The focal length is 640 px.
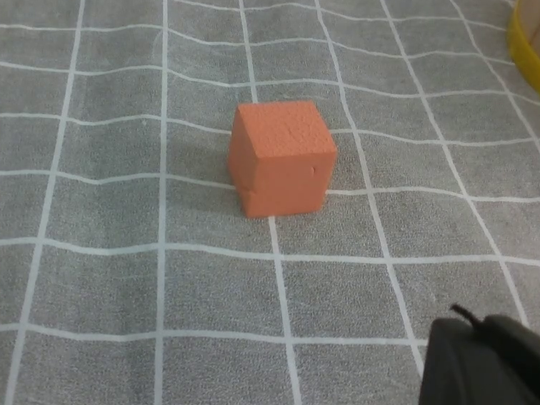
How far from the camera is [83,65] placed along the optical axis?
34.0cm

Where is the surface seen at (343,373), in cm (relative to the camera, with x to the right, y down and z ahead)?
(2.6, 6.2, 23.7)

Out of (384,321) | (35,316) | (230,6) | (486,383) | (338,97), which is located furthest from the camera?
(230,6)

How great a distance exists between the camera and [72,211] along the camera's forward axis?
267 millimetres

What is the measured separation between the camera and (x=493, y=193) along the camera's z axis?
0.323m

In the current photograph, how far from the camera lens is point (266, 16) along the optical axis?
40.1cm

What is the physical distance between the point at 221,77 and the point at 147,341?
0.561ft

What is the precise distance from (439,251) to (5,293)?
180mm

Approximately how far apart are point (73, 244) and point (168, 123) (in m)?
0.084

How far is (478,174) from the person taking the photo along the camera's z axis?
13.02 inches

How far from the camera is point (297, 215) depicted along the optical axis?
11.37 inches

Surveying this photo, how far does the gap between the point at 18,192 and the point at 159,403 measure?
0.113m

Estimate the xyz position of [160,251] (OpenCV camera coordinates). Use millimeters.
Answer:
(-44, 20, 257)

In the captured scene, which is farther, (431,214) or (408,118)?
(408,118)

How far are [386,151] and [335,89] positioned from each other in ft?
0.171

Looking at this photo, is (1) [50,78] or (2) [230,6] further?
(2) [230,6]

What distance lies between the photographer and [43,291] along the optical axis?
9.33 inches

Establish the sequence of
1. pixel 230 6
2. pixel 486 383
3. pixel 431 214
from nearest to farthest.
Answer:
pixel 486 383
pixel 431 214
pixel 230 6

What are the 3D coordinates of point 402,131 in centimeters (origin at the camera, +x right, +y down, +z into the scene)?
(6.9, -3.8, 34.5)

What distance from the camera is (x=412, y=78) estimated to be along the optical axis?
1.253 ft

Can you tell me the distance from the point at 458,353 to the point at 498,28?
15.00 inches

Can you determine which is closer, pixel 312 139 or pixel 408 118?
pixel 312 139

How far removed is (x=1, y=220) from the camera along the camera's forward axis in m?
0.257
